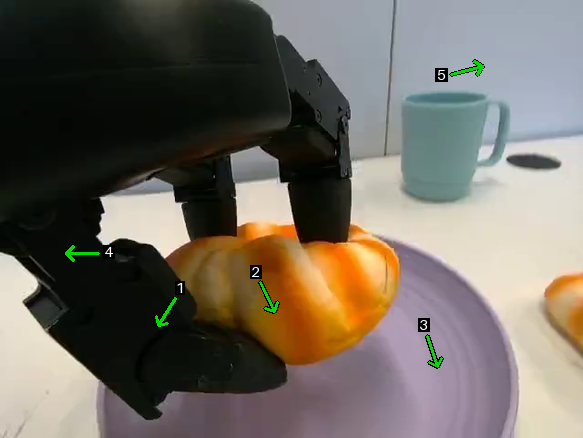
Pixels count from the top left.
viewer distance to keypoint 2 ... 10.8cm.
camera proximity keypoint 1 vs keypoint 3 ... Keypoint 1.
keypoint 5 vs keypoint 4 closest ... Keypoint 4.
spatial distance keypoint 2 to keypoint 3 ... 11.8cm.
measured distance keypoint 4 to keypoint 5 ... 51.0cm.
